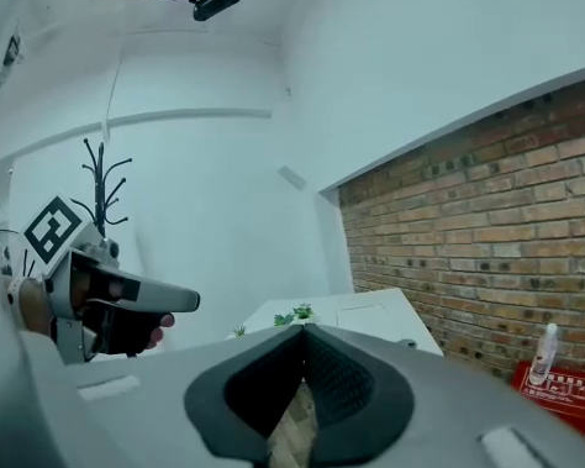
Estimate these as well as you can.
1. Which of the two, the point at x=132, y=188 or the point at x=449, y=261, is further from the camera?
point at x=132, y=188
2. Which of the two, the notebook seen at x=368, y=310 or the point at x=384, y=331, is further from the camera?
notebook seen at x=368, y=310
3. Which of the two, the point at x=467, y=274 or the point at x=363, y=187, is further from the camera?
point at x=363, y=187
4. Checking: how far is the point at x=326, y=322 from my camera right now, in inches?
29.6
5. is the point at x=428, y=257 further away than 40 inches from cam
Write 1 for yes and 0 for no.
0
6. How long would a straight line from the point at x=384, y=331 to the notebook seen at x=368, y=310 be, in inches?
7.6
